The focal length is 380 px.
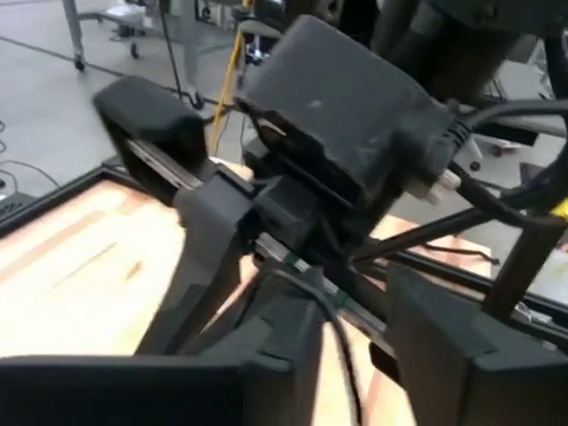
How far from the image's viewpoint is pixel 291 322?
70 mm

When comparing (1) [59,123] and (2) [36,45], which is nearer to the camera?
(1) [59,123]

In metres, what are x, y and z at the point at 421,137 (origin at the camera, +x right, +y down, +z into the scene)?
(0.036, -0.020, 0.098)

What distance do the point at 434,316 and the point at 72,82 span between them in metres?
3.511

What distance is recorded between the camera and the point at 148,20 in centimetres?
323.6

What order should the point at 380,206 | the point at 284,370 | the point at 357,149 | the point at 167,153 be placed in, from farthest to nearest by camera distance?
the point at 167,153
the point at 380,206
the point at 357,149
the point at 284,370

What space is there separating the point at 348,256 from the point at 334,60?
7.6 centimetres

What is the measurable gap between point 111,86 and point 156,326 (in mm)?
96

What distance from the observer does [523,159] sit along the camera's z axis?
268.2cm

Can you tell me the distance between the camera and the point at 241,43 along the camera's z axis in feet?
3.235

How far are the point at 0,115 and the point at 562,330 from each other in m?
3.026

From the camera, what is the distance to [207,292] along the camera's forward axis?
0.461ft

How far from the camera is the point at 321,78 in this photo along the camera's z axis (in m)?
0.102

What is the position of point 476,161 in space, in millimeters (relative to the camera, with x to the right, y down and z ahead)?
(1349, -362, 2568)

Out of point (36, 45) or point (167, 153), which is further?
point (36, 45)

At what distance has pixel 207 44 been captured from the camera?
9.528 ft

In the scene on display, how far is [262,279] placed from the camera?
134mm
